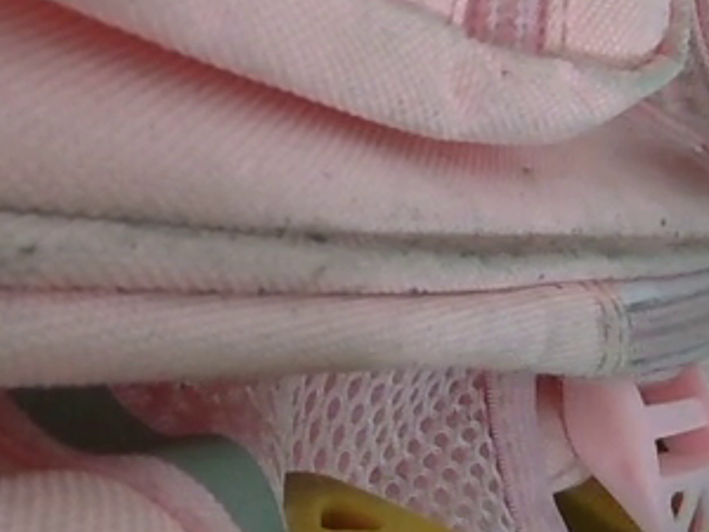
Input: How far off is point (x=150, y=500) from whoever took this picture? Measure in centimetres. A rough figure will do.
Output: 6 cm
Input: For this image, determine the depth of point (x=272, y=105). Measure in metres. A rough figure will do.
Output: 0.08 m
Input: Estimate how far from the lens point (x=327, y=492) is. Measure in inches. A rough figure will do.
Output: 3 in
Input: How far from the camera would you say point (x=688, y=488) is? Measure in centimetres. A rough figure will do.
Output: 15 cm
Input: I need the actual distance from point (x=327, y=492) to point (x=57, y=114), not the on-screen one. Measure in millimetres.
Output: 45 mm
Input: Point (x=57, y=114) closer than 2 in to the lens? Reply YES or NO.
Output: NO
